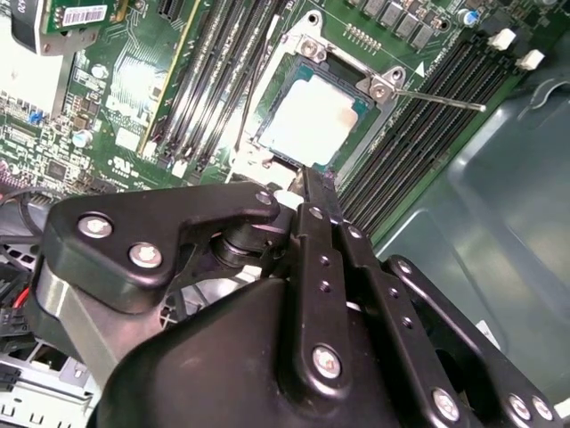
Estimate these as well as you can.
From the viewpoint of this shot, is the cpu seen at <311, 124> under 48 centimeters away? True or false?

True

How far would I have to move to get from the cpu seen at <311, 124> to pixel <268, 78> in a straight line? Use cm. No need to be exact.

Around 4 centimeters

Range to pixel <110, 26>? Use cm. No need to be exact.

Around 19 centimeters

